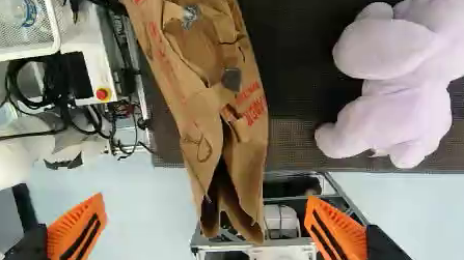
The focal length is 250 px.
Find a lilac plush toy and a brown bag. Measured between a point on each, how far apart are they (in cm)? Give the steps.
Lilac plush toy: at (416, 45), depth ~ 29.3 cm
Brown bag: at (171, 0), depth ~ 20.2 cm
Gap across the image ~ 28.4 cm
Depth gap = 29.3 - 20.2 = 9.1 cm
Straight-line distance = sqrt(gap across the image**2 + depth gap**2) = sqrt(28.4**2 + 9.1**2) = 29.8 cm
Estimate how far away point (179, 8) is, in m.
0.19
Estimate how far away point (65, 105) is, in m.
0.68
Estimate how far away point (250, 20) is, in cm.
46.4
